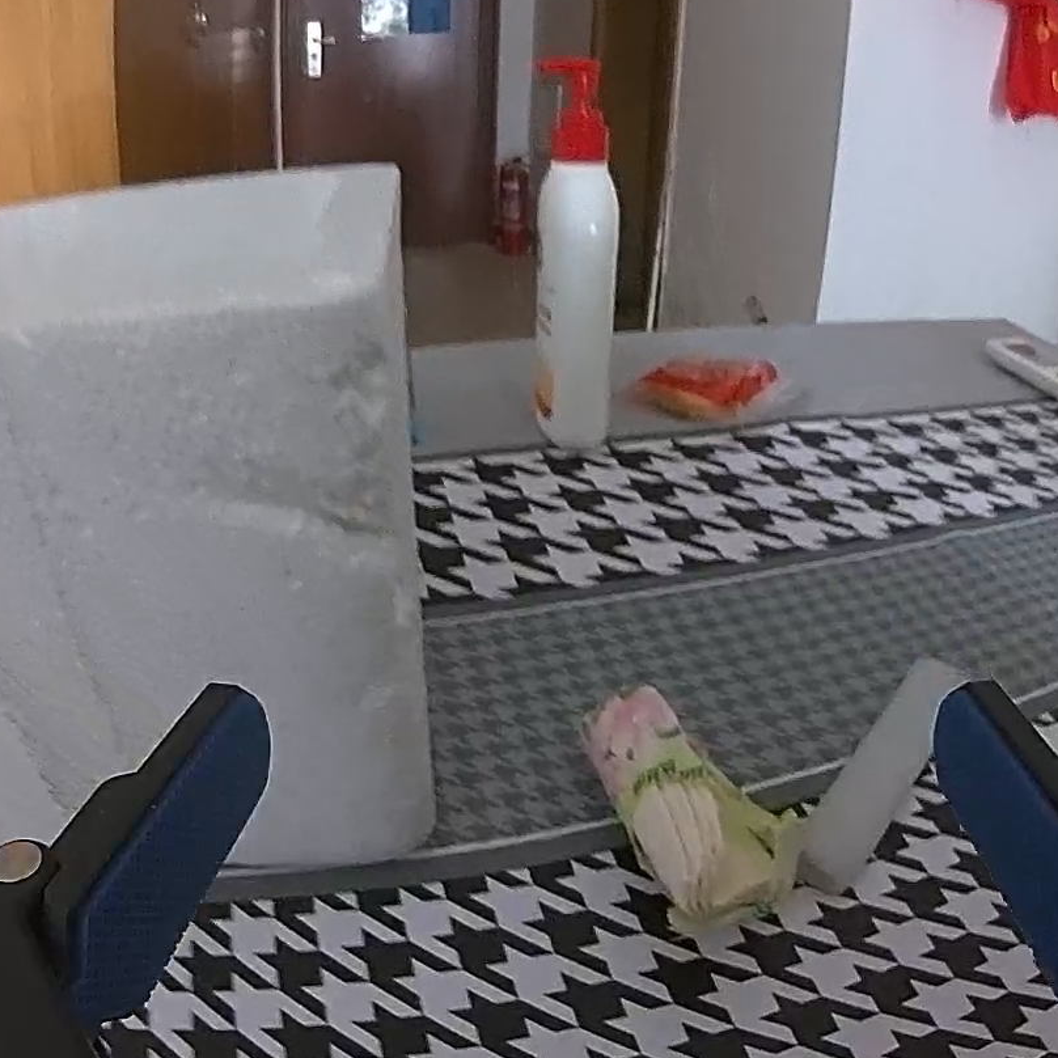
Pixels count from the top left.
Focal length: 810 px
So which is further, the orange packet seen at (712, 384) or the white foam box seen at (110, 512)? the orange packet
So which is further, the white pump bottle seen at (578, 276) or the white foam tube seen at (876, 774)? the white pump bottle
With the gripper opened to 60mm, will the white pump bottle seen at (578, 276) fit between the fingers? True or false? true
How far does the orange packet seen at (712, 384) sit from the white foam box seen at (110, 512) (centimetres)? about 36.6cm
